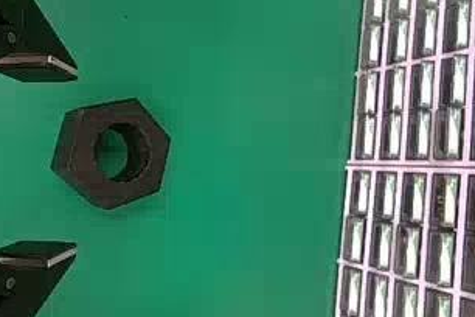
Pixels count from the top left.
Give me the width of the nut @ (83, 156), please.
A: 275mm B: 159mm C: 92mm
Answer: C: 92mm
